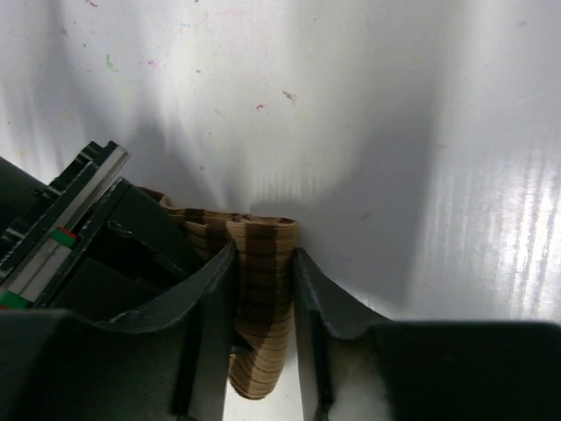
Tell the distance of the fingers tips to the striped fabric @ (266, 240).
1.8 centimeters
